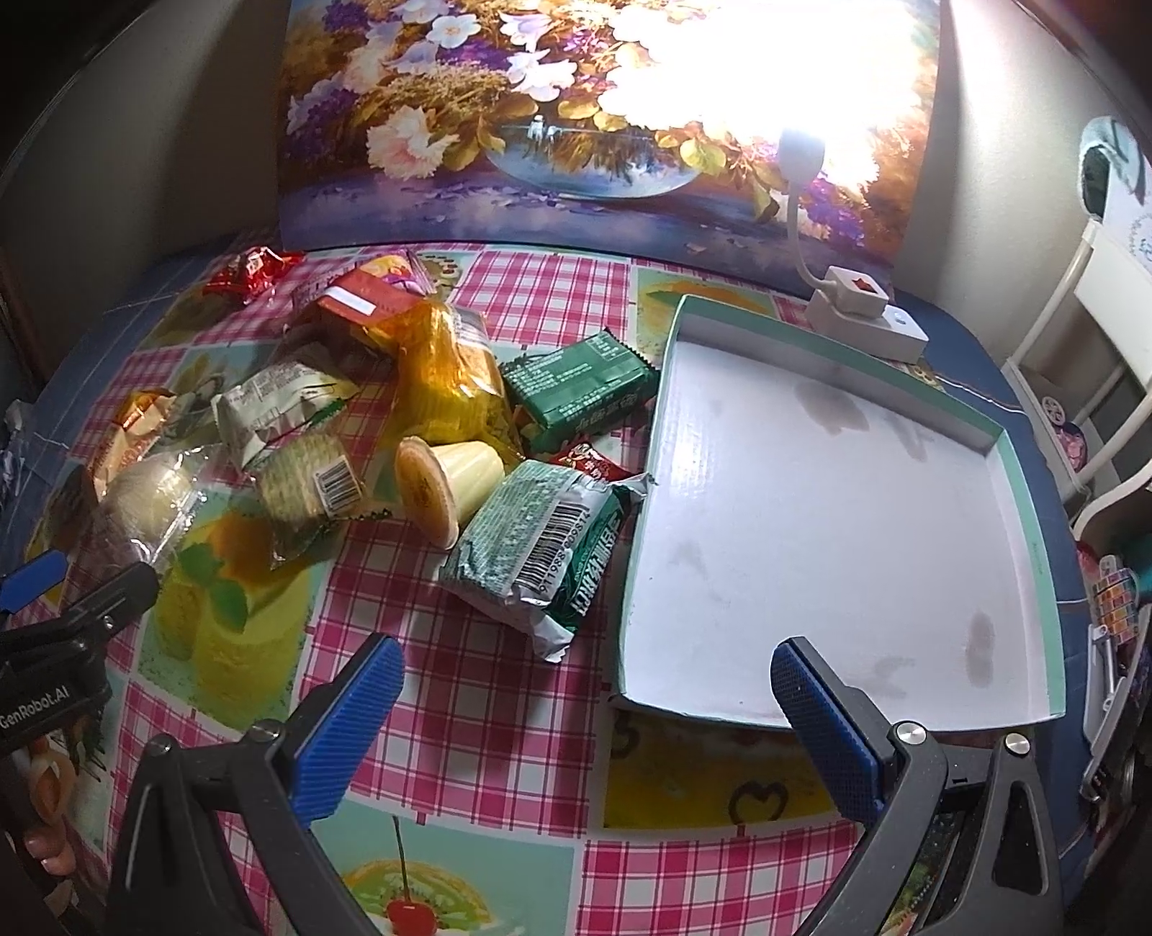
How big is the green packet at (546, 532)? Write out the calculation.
Physical size ≈ 6.0 cm
Opposite edges: (497, 620), (580, 472)
Size in the image = √((580 − 497)² + (620 − 472)²) = 170 px
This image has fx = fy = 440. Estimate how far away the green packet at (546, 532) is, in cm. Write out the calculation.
Distance from the camera = focal length × physical size ÷ size in the image = 440 × 6.0 ÷ 170 = 15.5 cm
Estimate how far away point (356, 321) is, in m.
0.212
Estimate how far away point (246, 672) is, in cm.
14.5
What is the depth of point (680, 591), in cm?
18.2
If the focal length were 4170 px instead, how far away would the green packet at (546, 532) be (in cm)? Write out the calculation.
Distance from the camera = focal length × physical size ÷ size in the image = 4170 × 6.0 ÷ 170 = 147.2 cm
